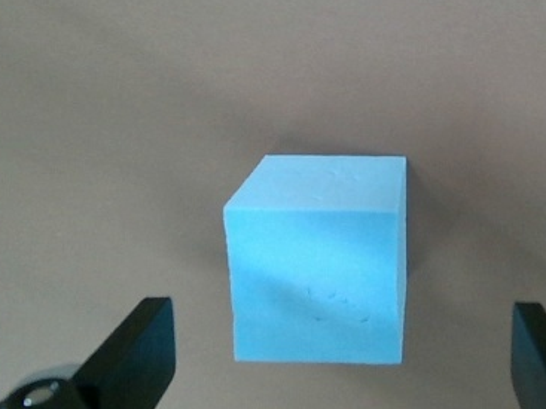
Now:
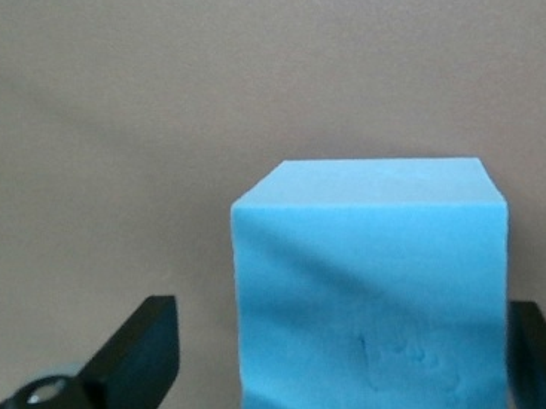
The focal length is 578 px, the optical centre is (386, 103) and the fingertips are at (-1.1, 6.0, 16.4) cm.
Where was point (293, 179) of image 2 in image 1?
[269, 178]
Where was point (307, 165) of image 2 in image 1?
[281, 162]
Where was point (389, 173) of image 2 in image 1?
[336, 173]
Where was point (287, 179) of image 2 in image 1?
[265, 177]
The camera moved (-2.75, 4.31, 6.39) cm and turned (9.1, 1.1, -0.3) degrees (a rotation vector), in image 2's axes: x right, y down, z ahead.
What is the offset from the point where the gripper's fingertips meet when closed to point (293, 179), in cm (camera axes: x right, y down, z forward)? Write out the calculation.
In image 1: (269, 178)
Lens distortion: small
With the camera's turn undone = (269, 178) rotated by (-9.1, -1.1, 0.3) degrees = (253, 274)
Shift in y = 274 - 179 = 95 px
Pixels from centre = 274 - 103 = 171 px
Depth = (focal length · move down - pixels from centre · move ahead) / shift = (578 · 4.31 - 171 · 6.39) / 95 = (2491.18 - 1092.69) / 95 = 1398.49 / 95 = 14.7 cm
Right of the camera = (x - centre x) · depth / focal length = (293 - 386) · 14.7 / 578 = -2.4 cm
Down from the camera = (y - centre y) · depth / focal length = (179 - 103) · 14.7 / 578 = 1.9 cm
From the fingertips = (right, down, depth) - fingertips = (-2.4, 1.9, 14.7) - (-1.1, 6.0, 16.4) = (-1.3, -4.1, -1.7) cm
Would the fingertips close on that exact spot? no
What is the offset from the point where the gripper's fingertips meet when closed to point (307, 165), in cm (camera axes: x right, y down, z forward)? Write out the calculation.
In image 1: (281, 162)
Lens distortion: small
With the camera's turn undone = (281, 162) rotated by (-9.1, -1.1, 0.3) degrees = (266, 257)
Shift in y = 257 - 165 = 92 px
Pixels from centre = 257 - 103 = 154 px
Depth = (focal length · move down - pixels from centre · move ahead) / shift = (578 · 4.31 - 154 · 6.39) / 92 = (2491.18 - 984.06) / 92 = 1507.12 / 92 = 16.4 cm
Right of the camera = (x - centre x) · depth / focal length = (307 - 386) · 16.4 / 578 = -2.2 cm
Down from the camera = (y - centre y) · depth / focal length = (165 - 103) · 16.4 / 578 = 1.8 cm
From the fingertips = (right, down, depth) - fingertips = (-2.2, 1.8, 16.4) - (-1.1, 6.0, 16.4) = (-1.1, -4.2, 0.0) cm
Would the fingertips close on that exact spot? no
